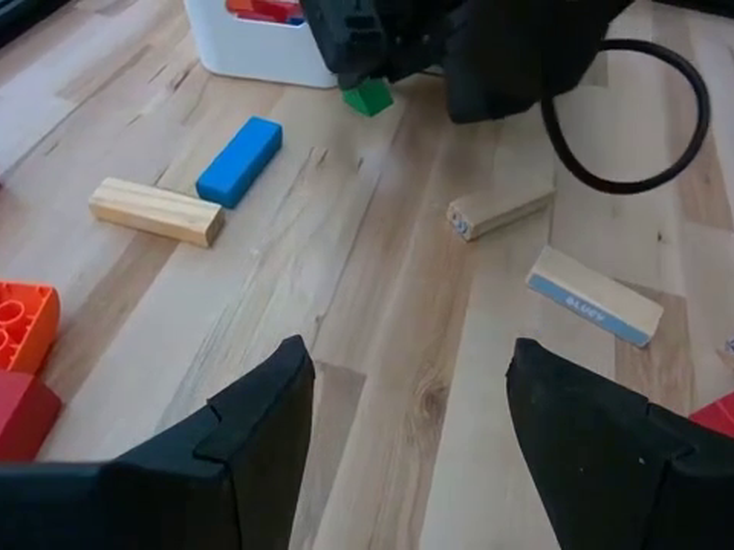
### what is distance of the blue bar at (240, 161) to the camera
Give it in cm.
Approx. 32.3 cm.

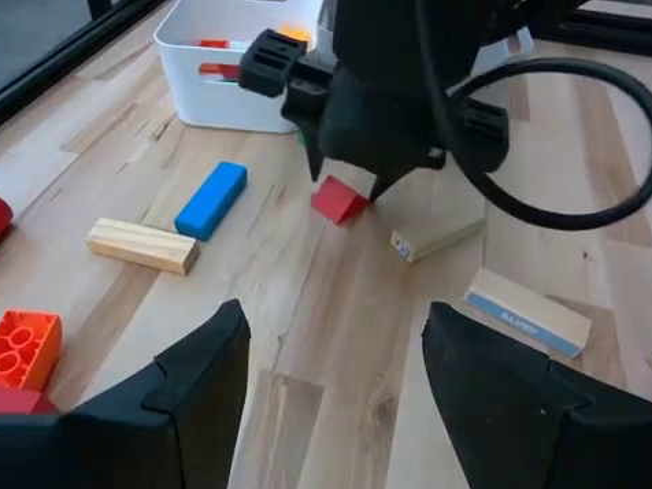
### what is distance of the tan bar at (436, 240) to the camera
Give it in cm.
Approx. 33.1 cm.

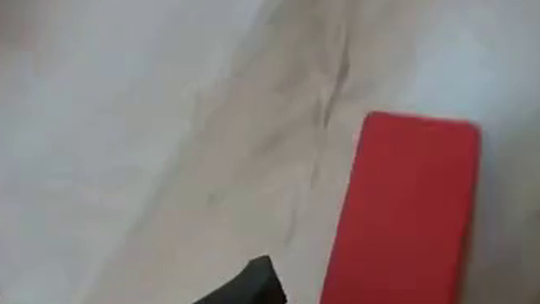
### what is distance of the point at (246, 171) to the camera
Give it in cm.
Approx. 14.7 cm.

